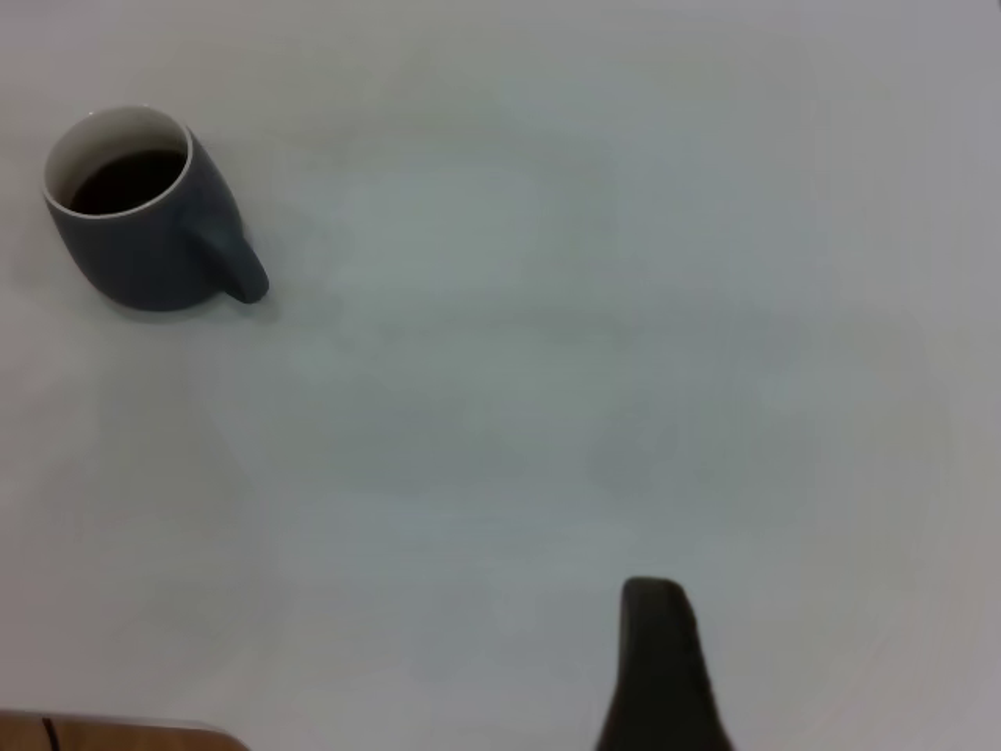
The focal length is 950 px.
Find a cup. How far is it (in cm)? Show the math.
Position in the image: (147, 237)
Edge pixels: (101, 113), (186, 307)
Size in pixels = sqrt((186 - 101)**2 + (307 - 113)**2) = 212 px
Real size ~ 11.2 cm
Distance = focal length * real size / size in pixels = 950 * 11.2 / 212 = 50.2 cm
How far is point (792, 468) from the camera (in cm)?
50.3
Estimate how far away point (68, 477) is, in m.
0.505
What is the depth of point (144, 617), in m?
0.468
